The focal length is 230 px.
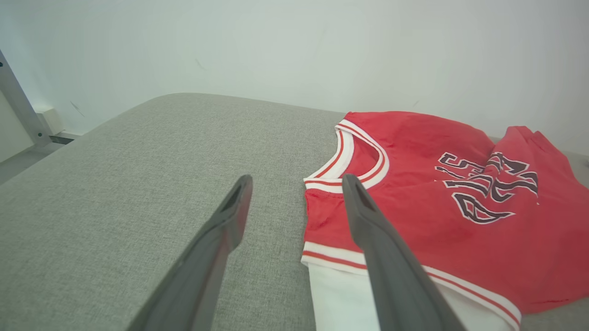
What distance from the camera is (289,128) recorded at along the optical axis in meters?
0.340

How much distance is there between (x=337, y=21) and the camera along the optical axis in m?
0.501

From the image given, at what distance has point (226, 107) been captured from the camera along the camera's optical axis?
40.1 centimetres

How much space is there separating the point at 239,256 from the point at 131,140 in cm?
23.7

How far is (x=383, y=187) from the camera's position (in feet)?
0.779

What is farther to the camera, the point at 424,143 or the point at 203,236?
the point at 424,143

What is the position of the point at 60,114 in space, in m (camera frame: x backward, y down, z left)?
(-0.723, -0.211, 0.816)

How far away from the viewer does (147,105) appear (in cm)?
40.9

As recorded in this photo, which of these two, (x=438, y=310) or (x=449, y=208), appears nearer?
(x=438, y=310)

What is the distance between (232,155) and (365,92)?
448mm

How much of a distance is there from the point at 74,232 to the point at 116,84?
26.12 inches

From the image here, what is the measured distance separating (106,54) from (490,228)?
0.911 m

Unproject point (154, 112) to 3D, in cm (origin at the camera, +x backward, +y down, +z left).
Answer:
(-37.0, -10.7, 23.9)

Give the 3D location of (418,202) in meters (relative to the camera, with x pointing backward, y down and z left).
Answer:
(-0.211, 0.027, -0.119)

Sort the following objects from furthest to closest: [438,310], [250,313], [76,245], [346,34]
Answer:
[346,34] → [76,245] → [250,313] → [438,310]

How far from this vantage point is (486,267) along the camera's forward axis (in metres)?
0.172

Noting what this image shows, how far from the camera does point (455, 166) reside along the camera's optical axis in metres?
0.288

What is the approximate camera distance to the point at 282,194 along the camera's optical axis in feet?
0.751

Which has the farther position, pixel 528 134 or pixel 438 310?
pixel 528 134

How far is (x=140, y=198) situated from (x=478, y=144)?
418mm

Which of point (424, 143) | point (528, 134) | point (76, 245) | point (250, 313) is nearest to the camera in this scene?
point (250, 313)

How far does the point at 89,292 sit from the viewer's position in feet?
0.492

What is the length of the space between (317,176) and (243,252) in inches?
4.35
